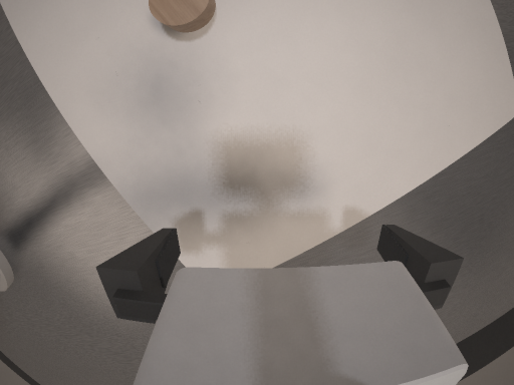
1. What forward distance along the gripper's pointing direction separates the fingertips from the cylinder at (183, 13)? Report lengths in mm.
44 mm
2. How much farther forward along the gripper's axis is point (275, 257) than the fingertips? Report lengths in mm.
88 mm
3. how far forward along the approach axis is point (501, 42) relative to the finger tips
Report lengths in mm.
84 mm
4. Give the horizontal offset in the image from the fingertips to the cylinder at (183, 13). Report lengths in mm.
55 mm to the left
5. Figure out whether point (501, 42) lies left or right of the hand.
Right
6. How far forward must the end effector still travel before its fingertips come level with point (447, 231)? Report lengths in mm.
97 mm
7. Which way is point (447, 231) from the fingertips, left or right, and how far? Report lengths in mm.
196 mm to the right
